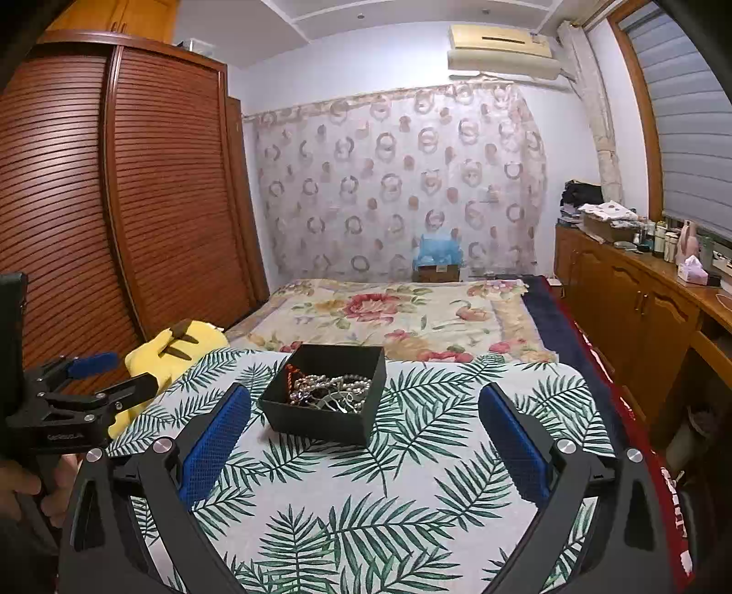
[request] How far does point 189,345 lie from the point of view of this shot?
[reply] around 0.718 metres
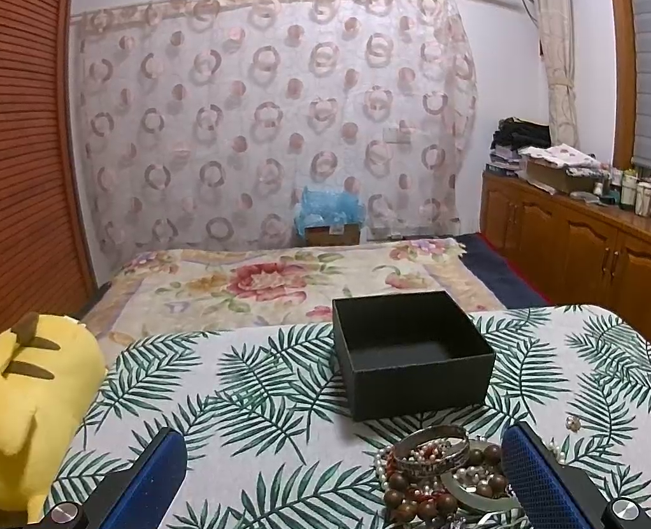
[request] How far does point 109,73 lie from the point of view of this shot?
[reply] around 1.807 metres
